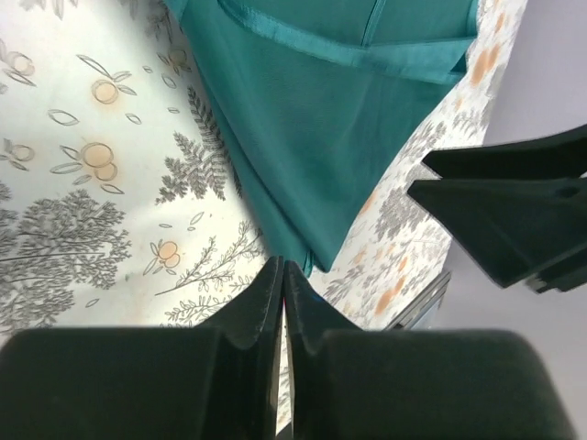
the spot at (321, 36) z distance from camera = 20.0 cm
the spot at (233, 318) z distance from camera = 8.5 cm
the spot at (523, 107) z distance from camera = 52.0 cm
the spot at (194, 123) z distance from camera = 16.6 cm
